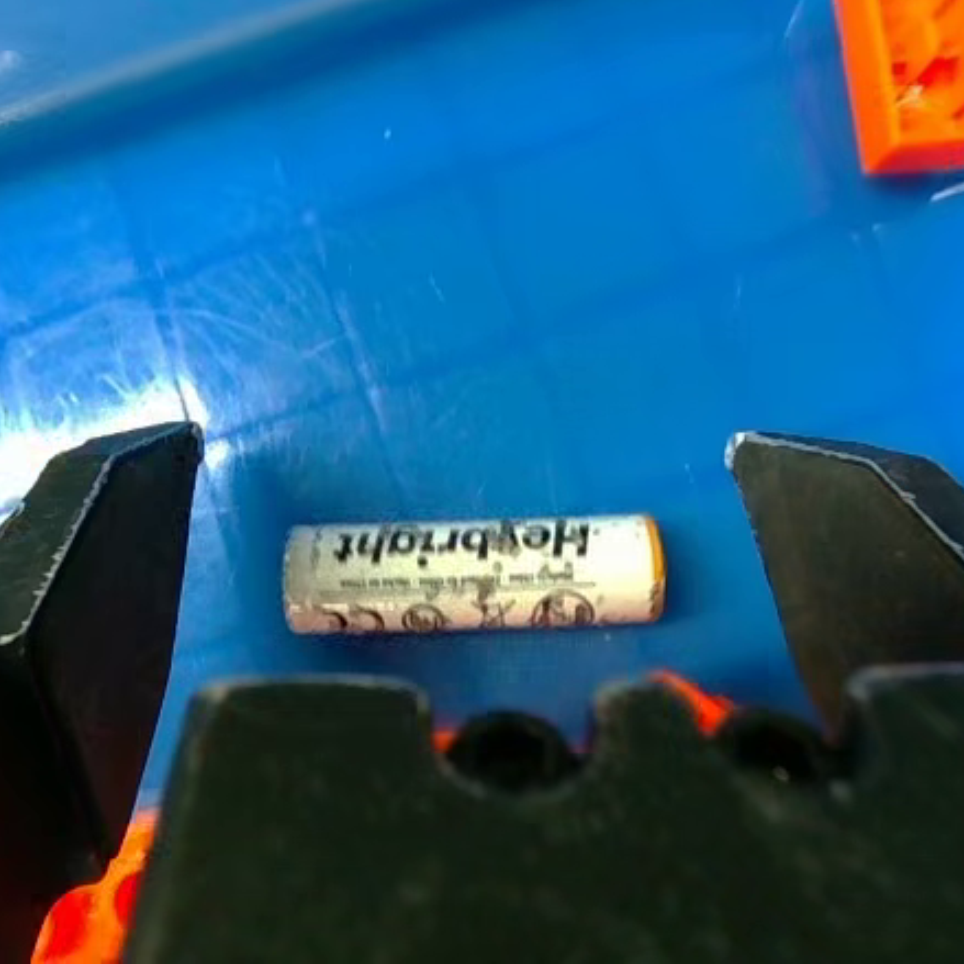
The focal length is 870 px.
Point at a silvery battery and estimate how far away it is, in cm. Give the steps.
Position in the image: (473, 576)
Endpoints: (281, 582), (665, 568)
Span in pixels = √((665 - 281)² + (582 - 568)²) = 384 px
True span ≈ 4.6 cm
Depth = focal length × true span / span in pixels = 870 × 4.6 / 384 = 10.4 cm
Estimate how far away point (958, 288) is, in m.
0.12
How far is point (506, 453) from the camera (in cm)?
11.6
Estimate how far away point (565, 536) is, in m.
0.10
